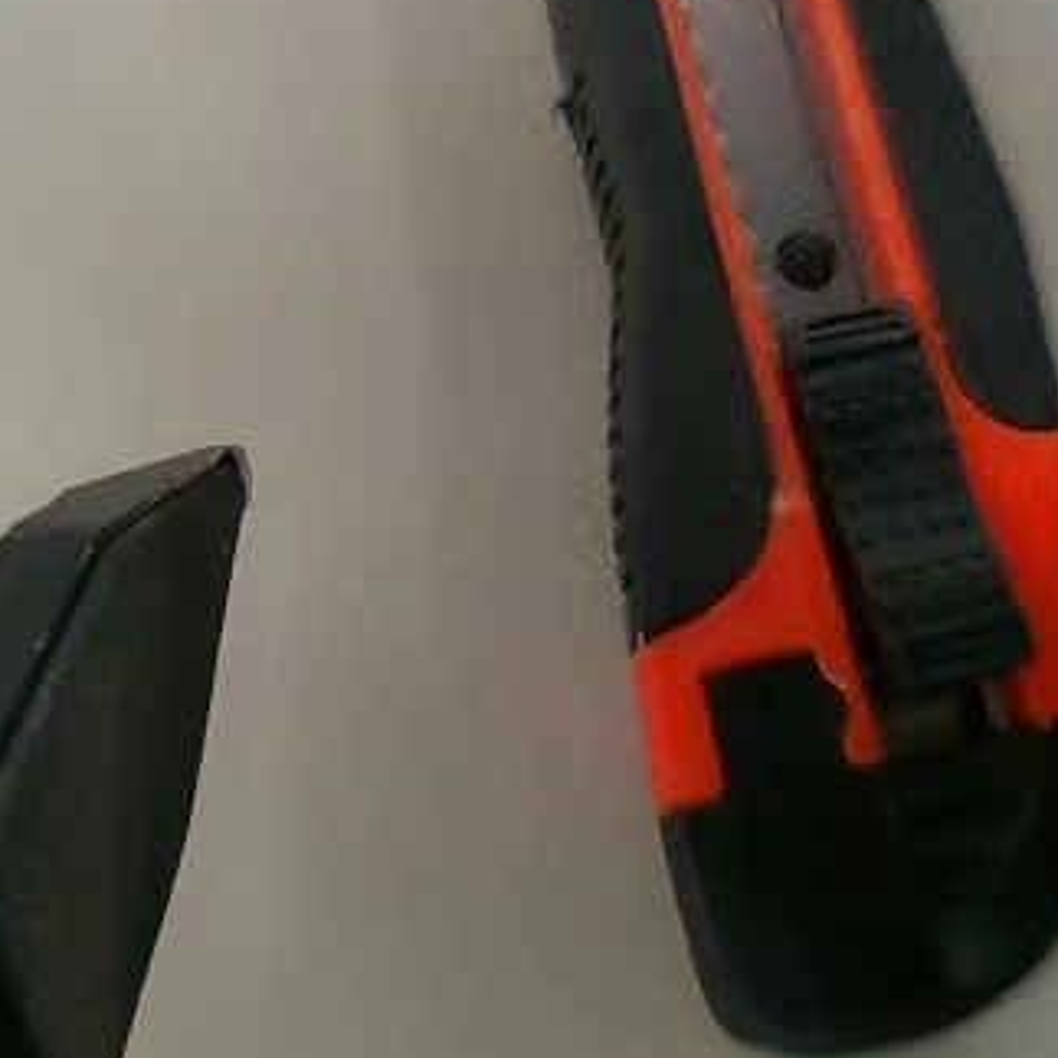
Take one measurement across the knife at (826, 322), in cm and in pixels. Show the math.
Physical size: about 3.6 cm
Edge pixels: (609, 354), (1037, 293)
Size in the image = sqrt((1037 - 609)^2 + (354 - 293)^2) = 432 px
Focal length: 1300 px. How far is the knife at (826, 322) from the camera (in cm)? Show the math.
Distance = focal length * physical size / size in the image = 1300 * 3.6 / 432 = 10.8 cm
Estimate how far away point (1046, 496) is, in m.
0.102
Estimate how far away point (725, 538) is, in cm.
10.1
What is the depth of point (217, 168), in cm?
12.2
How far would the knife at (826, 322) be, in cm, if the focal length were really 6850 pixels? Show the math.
Distance = focal length * physical size / size in the image = 6850 * 3.6 / 432 = 57.1 cm
